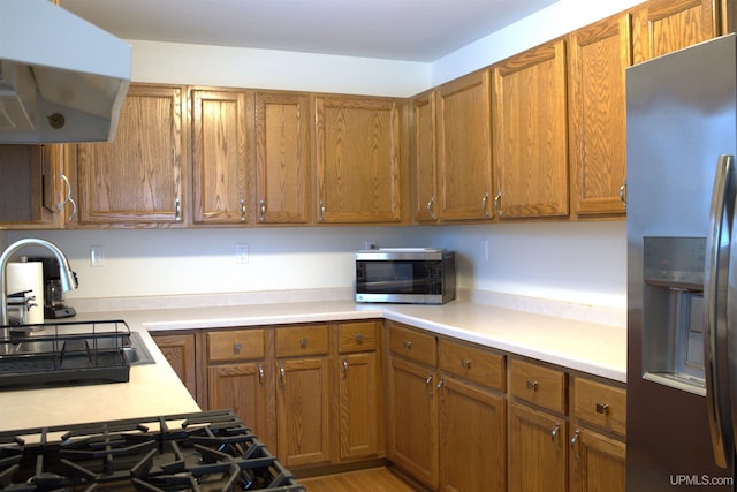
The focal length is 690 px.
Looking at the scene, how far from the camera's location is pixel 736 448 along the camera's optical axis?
59.6 inches

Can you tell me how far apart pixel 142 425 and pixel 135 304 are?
2.55m

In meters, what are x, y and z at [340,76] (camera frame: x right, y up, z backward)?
(-0.17, 1.02, -4.18)

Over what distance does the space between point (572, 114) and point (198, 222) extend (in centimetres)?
196

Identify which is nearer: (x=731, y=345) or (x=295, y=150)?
(x=731, y=345)

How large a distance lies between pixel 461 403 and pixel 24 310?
5.90 ft

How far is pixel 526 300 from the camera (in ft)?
11.4

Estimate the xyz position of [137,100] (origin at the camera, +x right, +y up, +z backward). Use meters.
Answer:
(-1.17, 0.74, -3.50)

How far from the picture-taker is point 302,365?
3.51 metres

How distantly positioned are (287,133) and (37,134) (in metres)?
2.02

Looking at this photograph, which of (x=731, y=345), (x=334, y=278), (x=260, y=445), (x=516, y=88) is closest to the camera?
(x=260, y=445)

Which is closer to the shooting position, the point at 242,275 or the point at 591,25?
the point at 591,25

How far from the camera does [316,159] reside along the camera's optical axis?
12.4ft

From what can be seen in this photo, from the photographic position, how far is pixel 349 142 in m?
3.86

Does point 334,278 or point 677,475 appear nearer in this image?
point 677,475

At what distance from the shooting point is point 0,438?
1338mm

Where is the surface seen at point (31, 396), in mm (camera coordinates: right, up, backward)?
(-835, -374, -1709)

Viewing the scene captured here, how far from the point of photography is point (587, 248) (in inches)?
122

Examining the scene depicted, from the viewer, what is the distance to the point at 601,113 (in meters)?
2.49

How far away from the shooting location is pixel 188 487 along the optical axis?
1.06 m

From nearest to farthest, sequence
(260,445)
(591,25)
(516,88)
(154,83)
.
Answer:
(260,445), (591,25), (516,88), (154,83)

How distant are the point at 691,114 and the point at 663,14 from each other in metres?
0.77

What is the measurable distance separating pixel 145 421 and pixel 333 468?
241 cm
